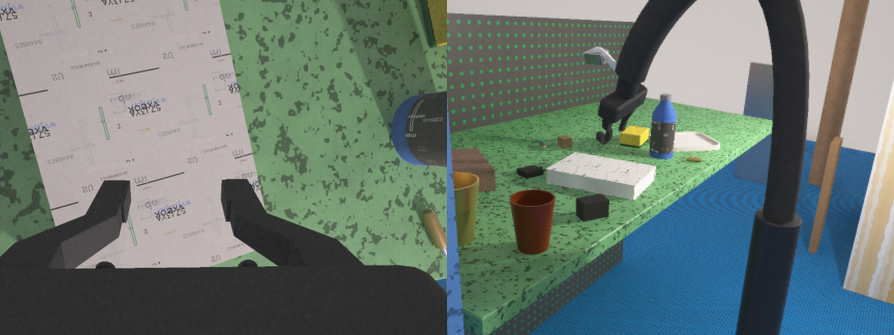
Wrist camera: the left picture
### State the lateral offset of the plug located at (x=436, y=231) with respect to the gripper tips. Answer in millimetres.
241 millimetres to the right

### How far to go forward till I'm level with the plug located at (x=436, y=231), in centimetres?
roughly 13.7 centimetres

